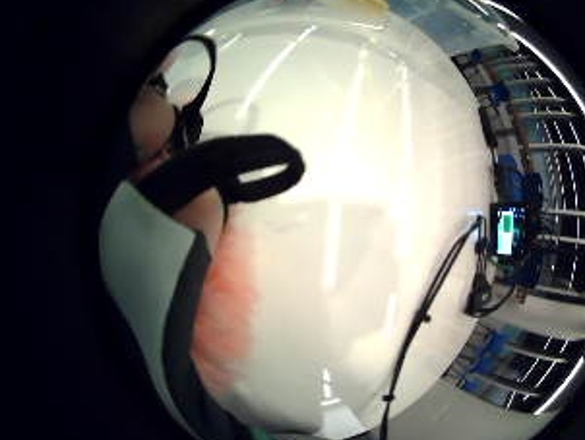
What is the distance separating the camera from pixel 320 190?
0.309 feet

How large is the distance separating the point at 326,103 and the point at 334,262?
0.120 m

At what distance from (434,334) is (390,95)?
0.313 meters

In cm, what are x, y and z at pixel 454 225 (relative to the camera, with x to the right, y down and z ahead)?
(18.4, 0.6, 10.1)

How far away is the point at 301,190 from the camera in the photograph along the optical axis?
0.308 feet

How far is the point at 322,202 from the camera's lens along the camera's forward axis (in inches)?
3.71

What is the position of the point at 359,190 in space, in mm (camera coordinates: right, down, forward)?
(46, -21, 95)

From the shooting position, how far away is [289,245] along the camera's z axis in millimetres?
94

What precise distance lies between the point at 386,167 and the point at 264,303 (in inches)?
5.32

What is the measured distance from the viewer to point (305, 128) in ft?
0.302

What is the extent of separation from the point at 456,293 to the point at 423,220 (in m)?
0.152

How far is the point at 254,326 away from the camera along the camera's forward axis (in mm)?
91

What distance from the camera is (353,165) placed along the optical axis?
0.095m

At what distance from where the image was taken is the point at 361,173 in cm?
9.5

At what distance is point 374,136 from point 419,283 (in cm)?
14.5

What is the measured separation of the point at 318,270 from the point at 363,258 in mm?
34

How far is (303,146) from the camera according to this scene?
3.64 inches

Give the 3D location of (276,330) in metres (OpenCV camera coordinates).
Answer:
(-0.017, 0.080, 0.093)
